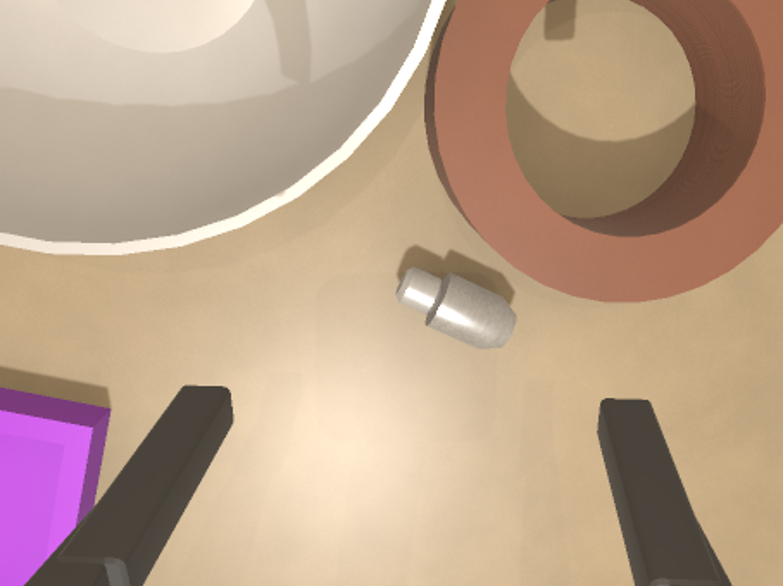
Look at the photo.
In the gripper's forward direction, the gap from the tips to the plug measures 11.1 cm.
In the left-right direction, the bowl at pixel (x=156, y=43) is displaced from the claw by 9.3 cm left.
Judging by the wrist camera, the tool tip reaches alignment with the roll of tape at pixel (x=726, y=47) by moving up.
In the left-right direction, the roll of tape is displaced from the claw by 8.6 cm right.
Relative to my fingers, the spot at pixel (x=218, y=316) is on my left.
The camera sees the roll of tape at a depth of 22.3 cm.
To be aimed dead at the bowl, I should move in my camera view up.
